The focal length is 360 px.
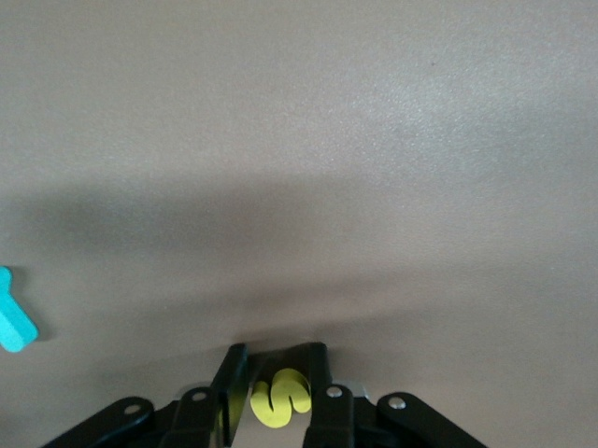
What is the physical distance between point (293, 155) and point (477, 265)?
8.9 cm

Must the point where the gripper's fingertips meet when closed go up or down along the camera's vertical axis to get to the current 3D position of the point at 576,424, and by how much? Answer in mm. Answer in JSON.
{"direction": "down", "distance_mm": 27}

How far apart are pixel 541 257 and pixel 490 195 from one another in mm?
35

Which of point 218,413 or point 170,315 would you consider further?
point 170,315

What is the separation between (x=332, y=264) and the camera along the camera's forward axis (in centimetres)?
14.9

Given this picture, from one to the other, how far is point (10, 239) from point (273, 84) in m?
0.121

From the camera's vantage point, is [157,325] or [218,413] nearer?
[218,413]

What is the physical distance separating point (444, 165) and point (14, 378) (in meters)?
0.199

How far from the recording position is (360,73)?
0.138m

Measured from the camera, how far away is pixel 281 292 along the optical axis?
15.0cm

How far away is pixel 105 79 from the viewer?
13.5 cm

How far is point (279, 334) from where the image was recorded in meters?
0.152

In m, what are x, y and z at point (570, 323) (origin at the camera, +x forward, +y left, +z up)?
(0.156, -0.116, -0.041)

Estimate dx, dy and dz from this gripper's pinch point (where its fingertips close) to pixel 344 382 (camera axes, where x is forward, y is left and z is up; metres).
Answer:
(-0.008, -0.029, -0.005)

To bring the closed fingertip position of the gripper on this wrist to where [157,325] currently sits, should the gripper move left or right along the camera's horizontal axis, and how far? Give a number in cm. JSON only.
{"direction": "left", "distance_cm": 5.0}

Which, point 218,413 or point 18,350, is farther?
point 18,350

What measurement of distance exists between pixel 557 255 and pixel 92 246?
0.629ft

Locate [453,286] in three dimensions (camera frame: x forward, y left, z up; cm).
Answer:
(15.2, -6.4, -2.4)

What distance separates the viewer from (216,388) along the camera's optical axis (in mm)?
124

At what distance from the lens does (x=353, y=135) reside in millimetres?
141

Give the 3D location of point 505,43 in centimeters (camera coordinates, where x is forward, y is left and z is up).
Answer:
(13.8, -7.8, 7.1)

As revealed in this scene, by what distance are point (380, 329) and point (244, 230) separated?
71 mm

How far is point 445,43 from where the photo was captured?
0.450ft

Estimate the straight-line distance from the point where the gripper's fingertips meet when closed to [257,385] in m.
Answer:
0.019

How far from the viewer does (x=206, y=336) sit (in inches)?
5.97
